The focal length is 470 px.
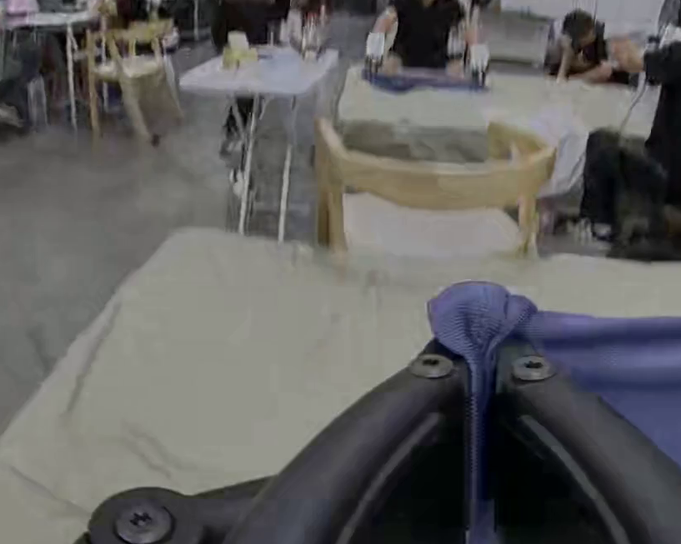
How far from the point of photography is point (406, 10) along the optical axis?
2641mm

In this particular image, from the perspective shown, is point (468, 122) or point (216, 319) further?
point (468, 122)

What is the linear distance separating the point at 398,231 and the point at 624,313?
59.0 cm

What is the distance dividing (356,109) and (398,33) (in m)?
1.169

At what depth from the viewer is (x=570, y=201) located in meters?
1.896

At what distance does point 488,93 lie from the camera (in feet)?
7.246

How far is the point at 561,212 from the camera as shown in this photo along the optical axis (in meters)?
1.933

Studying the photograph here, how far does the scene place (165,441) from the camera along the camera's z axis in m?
0.646

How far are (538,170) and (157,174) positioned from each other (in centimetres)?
217.0

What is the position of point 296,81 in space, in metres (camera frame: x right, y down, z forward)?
(-0.159, -0.582, 1.420)

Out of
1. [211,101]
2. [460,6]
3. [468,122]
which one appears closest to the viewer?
[468,122]

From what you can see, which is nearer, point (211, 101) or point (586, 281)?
point (586, 281)

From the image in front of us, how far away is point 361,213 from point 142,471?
867 mm

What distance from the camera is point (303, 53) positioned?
158.4 cm

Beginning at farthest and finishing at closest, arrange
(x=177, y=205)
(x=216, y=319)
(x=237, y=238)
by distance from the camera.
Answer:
(x=177, y=205)
(x=237, y=238)
(x=216, y=319)

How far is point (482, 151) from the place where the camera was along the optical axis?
178.1cm

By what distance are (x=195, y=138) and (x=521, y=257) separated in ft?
8.201

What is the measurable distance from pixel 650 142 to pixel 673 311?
0.883 metres

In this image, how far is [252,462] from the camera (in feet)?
2.060

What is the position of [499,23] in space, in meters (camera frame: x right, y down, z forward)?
(1.958, -3.167, 5.229)

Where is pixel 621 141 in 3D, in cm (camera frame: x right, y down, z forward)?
(104.8, -46.0, 151.0)

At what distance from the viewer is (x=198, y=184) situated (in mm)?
2430

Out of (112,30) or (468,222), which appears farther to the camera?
(112,30)
